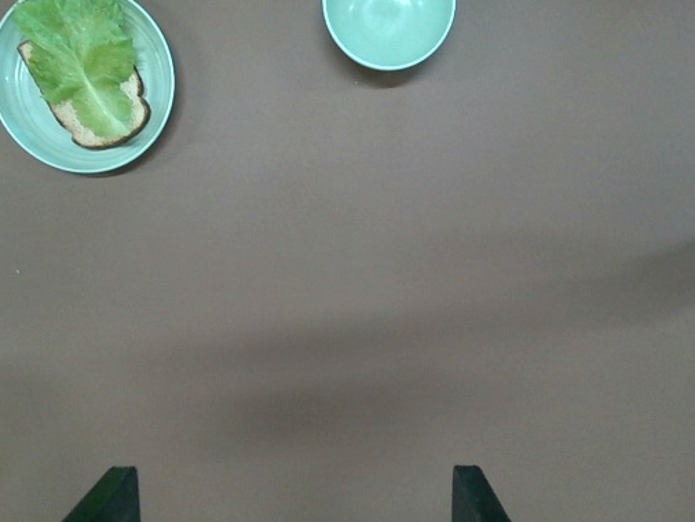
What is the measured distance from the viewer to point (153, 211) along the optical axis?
61.1 cm

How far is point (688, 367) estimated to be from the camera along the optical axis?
65.9 cm

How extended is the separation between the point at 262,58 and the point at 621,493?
2.256 ft

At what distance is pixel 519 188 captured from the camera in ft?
2.055

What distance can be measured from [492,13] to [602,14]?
124 mm

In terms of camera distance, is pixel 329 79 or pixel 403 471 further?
pixel 403 471

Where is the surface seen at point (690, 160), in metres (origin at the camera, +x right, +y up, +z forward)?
(0.398, 0.117, 0.632)

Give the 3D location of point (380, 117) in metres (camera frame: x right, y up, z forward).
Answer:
(0.037, 0.162, 0.611)

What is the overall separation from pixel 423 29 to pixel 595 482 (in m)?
0.583

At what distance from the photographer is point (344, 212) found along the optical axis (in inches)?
24.43

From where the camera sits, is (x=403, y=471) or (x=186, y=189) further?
(x=403, y=471)

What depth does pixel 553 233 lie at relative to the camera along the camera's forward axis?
63.4 cm

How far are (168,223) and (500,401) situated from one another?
451 mm

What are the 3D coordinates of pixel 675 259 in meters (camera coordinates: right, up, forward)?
(0.390, 0.001, 0.644)

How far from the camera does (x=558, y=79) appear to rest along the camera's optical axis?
2.020ft

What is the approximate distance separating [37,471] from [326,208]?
0.483 m

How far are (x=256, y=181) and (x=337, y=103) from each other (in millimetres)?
127

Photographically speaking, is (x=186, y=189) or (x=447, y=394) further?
(x=447, y=394)

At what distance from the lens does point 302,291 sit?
0.628 metres

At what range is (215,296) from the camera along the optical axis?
0.624m

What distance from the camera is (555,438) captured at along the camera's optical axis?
66.1cm
